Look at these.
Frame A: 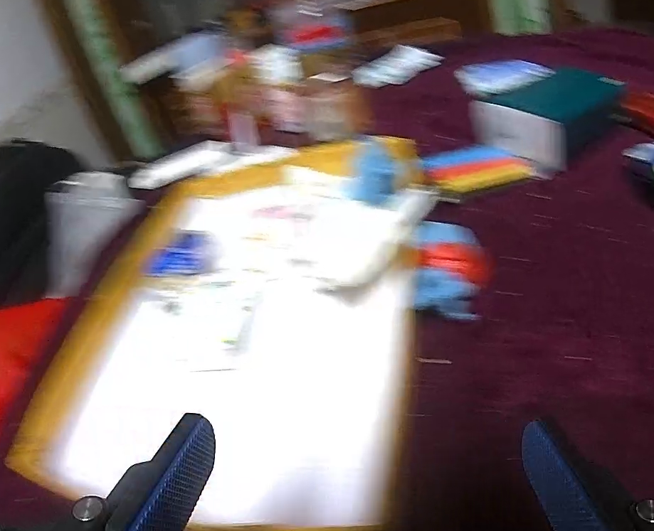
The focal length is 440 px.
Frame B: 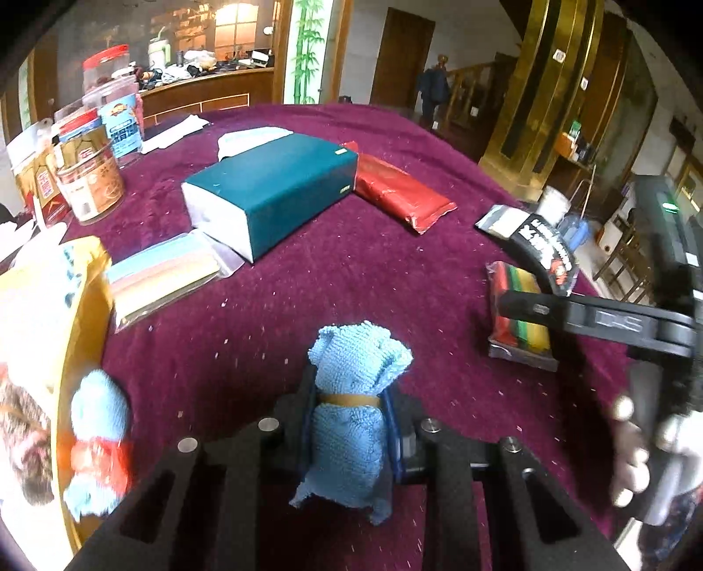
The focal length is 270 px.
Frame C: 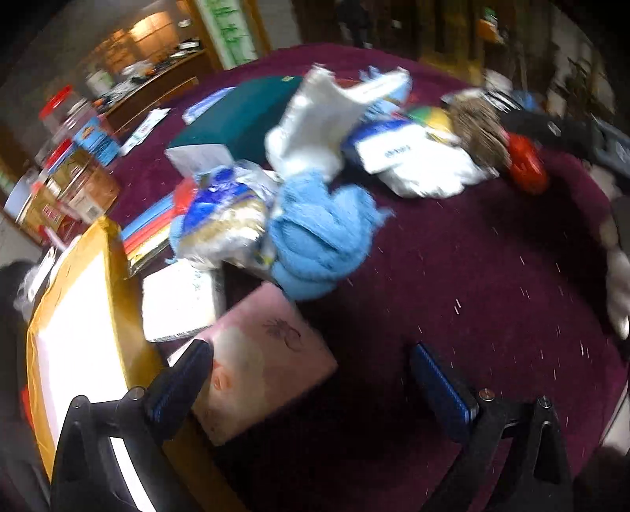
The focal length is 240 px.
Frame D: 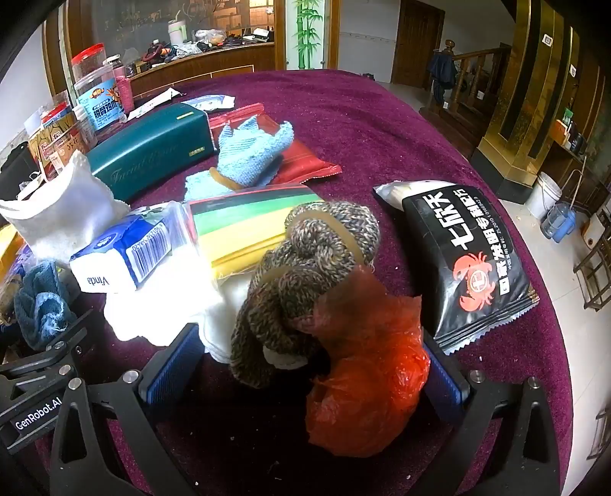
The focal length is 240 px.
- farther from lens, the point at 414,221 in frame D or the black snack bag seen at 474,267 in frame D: the point at 414,221 in frame D
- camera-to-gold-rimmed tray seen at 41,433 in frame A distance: 23 centimetres
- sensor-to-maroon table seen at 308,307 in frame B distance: 18 centimetres
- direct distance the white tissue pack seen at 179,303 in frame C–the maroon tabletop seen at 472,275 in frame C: 18 centimetres
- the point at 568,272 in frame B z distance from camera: 21 centimetres
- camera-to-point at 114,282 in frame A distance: 32 centimetres
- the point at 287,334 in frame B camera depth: 16 centimetres
